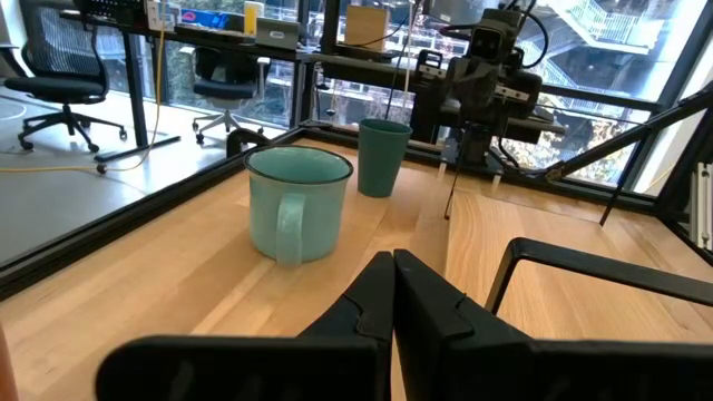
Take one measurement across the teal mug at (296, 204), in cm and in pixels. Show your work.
Physical span ≈ 9.4 cm
Edge pixels: (250, 204), (342, 204)
Span in the image = 342 - 250 = 92 px
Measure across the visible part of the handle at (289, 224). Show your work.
Physical span ≈ 6.4 cm
Edge pixels: (288, 263), (291, 194)
Span in the image = √((291 - 288)² + (263 - 194)²) = 69 px
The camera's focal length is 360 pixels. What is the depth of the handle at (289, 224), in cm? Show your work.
Distance = focal length × physical span / span in the image = 360 × 6.4 / 69 = 33.4 cm
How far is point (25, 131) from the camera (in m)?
2.199
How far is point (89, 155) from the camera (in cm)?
231.6
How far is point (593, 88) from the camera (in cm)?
218.0
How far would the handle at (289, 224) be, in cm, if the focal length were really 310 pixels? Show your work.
Distance = focal length × physical span / span in the image = 310 × 6.4 / 69 = 28.8 cm
